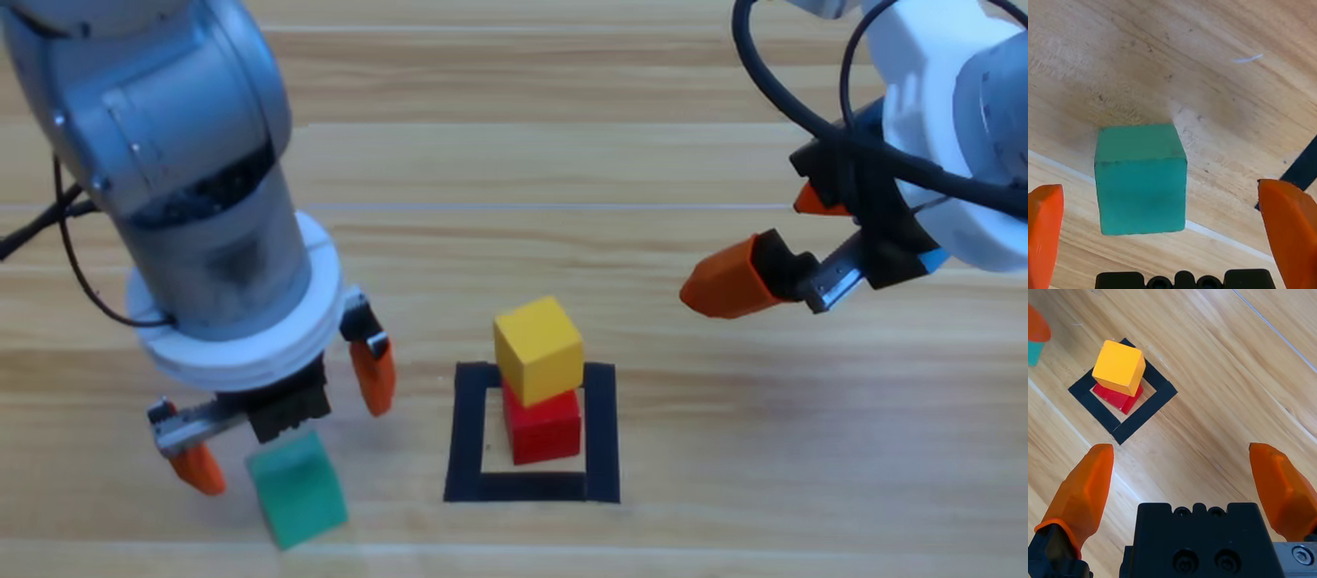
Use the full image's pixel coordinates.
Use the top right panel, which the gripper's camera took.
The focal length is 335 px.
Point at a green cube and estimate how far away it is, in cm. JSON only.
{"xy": [1140, 179], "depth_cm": 14.6}
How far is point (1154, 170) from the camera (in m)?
0.14
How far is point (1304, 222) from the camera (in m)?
0.11
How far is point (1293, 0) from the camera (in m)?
0.15
